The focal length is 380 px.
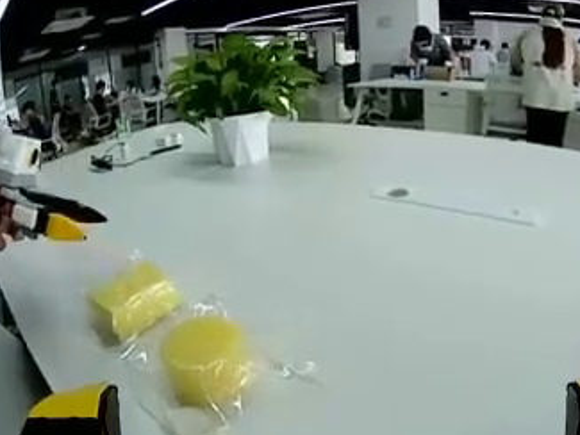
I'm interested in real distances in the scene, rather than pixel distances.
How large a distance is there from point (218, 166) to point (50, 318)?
0.62 metres

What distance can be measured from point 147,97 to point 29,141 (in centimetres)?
603.9

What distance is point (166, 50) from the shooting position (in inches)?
224.84

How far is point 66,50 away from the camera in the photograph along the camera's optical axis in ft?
16.95

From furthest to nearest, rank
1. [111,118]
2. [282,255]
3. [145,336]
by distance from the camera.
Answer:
[111,118], [282,255], [145,336]

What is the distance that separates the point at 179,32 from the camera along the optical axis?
18.926ft

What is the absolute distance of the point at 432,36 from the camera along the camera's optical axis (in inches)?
151.37

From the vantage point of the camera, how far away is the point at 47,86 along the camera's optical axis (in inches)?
199.92

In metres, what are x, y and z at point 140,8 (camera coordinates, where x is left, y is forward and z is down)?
(2.707, 5.405, -3.571)

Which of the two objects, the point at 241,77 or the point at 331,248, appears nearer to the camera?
the point at 331,248

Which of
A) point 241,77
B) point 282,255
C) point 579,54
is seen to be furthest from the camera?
point 579,54

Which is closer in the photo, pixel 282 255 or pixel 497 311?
pixel 497 311

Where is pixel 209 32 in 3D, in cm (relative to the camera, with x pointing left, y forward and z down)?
(146.3, 582.3, -314.6)

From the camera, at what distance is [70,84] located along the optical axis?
535.5 centimetres

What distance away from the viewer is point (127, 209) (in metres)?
0.74

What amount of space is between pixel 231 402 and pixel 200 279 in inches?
8.35

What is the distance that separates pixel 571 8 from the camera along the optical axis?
13.972ft

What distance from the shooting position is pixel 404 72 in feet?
15.14

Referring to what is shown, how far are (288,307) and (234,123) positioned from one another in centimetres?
59.4

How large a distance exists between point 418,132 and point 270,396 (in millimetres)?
1002

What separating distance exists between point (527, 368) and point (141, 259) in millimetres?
506

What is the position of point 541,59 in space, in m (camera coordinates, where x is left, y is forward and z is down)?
(-1.656, 1.960, -1.100)

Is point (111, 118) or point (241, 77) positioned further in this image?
point (111, 118)
